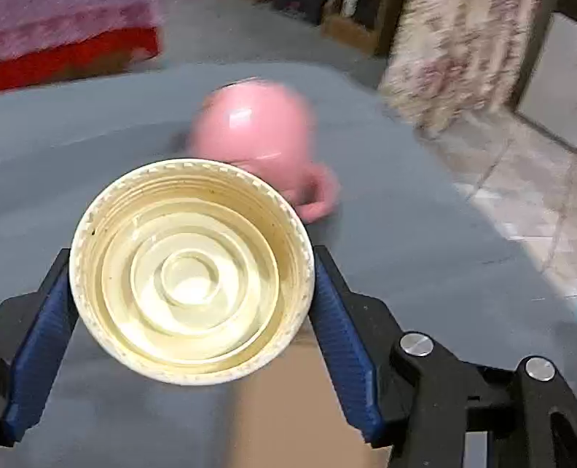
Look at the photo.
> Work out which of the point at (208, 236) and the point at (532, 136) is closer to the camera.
The point at (208, 236).
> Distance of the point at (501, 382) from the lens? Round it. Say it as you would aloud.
Eight centimetres.
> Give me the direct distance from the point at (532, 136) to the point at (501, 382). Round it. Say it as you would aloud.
One hundred ninety-three centimetres.
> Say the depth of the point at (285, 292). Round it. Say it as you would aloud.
Eleven centimetres.
